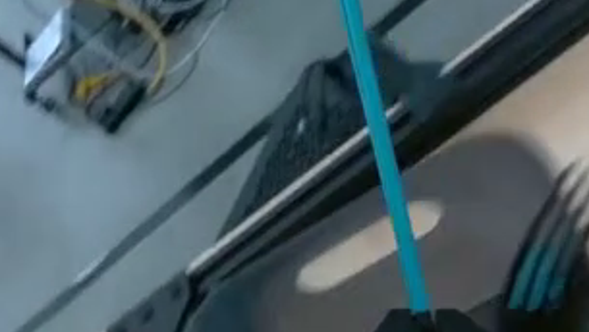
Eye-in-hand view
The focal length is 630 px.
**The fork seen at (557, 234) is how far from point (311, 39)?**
188.6 cm.

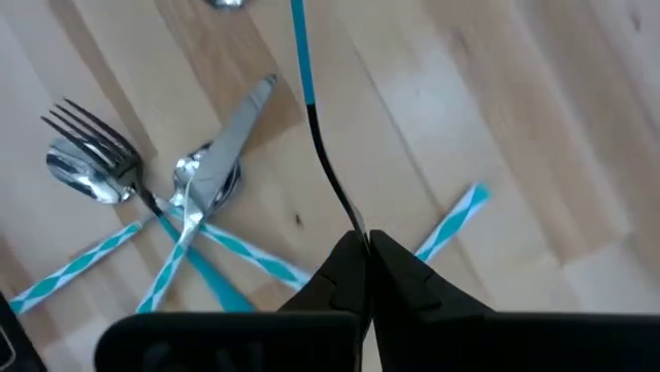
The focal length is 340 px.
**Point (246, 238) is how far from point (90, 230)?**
10.4 cm.

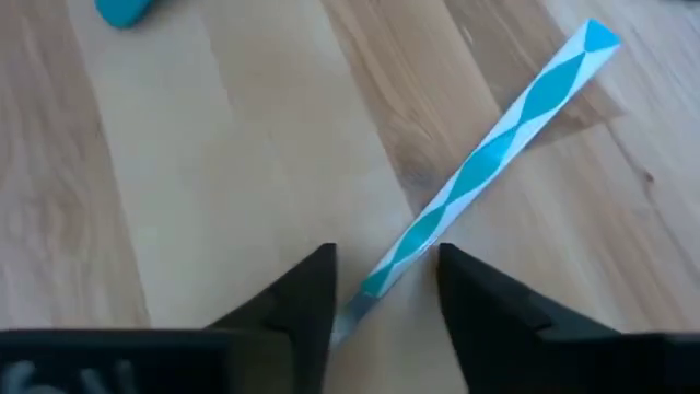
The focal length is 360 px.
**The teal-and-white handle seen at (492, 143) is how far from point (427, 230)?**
3.3 cm.

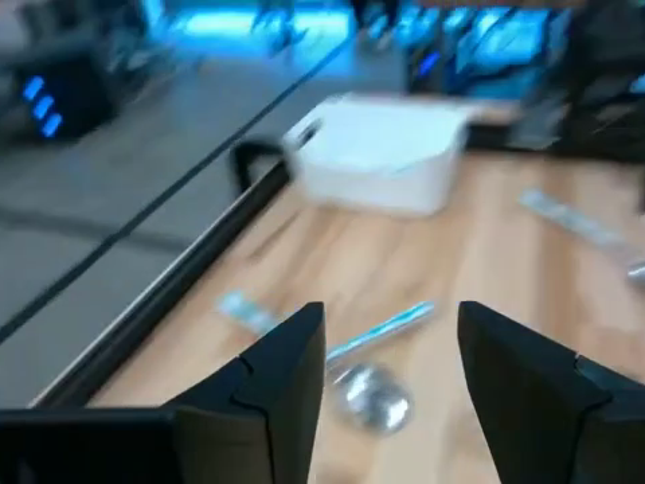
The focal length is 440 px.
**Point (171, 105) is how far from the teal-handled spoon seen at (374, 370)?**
348.3 cm.

